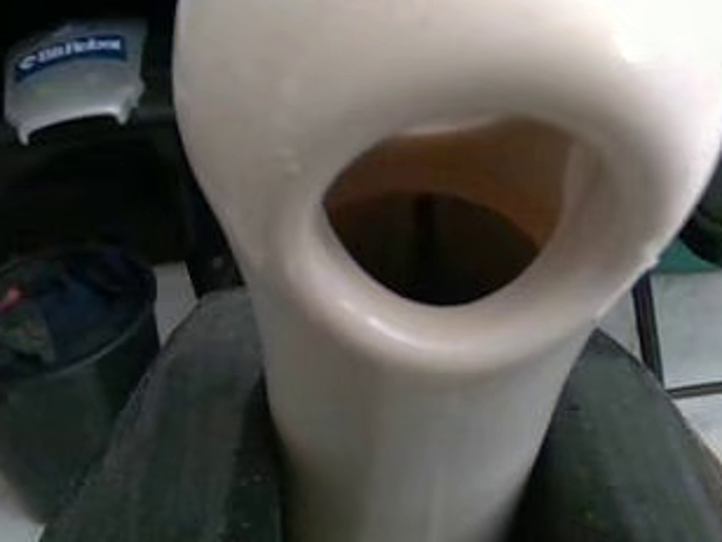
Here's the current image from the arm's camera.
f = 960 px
Between the surface at x=80, y=130 and the surface at x=444, y=221, the nearer to the camera turns out to be the surface at x=444, y=221.
The surface at x=322, y=477 and the surface at x=645, y=390 are 1.1 inches apart.
The depth of the surface at x=322, y=477 is 2.8 inches.
Between the surface at x=479, y=172 and the surface at x=24, y=289, the one that lies farther from the camera is the surface at x=24, y=289.
